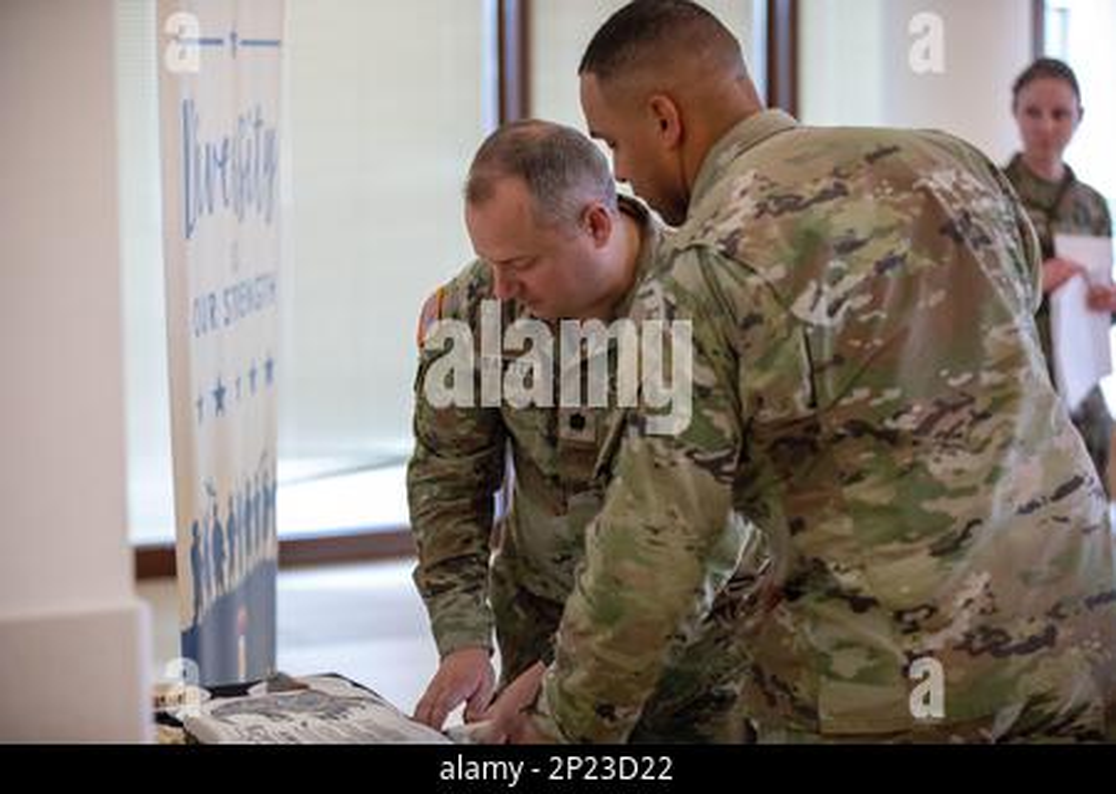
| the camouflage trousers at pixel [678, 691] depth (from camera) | 319.5 centimeters |
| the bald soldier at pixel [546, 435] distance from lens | 324.4 centimeters |
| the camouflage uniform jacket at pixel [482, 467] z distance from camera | 332.1 centimeters |
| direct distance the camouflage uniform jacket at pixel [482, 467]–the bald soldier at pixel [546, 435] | 11.7 centimeters |
